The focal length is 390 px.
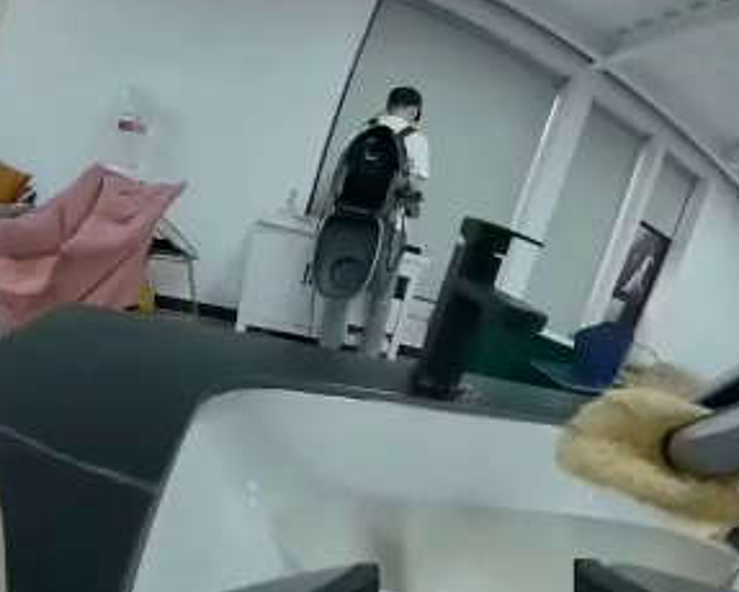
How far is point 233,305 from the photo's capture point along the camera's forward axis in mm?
2816

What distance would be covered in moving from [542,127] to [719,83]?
1.507m

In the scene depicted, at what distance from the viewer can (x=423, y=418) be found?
1.218ft

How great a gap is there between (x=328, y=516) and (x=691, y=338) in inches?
180.54

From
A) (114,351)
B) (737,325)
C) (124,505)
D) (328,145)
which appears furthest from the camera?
(737,325)

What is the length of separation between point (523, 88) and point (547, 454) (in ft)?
10.981

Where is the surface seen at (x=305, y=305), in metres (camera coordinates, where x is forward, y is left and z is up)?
(2.454, 0.395, -0.051)

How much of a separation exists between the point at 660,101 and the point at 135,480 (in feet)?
13.305

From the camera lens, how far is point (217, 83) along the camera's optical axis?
100.38 inches

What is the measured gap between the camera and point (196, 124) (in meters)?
2.577

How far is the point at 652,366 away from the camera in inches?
91.21

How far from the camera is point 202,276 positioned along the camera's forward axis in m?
2.756

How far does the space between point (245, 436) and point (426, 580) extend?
8.28 inches

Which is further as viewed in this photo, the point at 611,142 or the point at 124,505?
the point at 611,142

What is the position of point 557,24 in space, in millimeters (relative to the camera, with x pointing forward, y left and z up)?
(2548, -1276, 2164)

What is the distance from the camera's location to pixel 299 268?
2.411 metres

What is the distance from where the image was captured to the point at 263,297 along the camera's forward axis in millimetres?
2410

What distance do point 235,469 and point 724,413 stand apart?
0.334m

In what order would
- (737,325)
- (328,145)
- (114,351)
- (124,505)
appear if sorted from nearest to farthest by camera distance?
(124,505) < (114,351) < (328,145) < (737,325)

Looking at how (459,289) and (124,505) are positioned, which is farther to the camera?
(459,289)

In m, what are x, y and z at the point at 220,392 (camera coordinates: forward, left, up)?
(0.317, 0.125, -0.075)

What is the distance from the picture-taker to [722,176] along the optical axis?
3041 millimetres

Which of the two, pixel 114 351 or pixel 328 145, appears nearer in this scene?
pixel 114 351
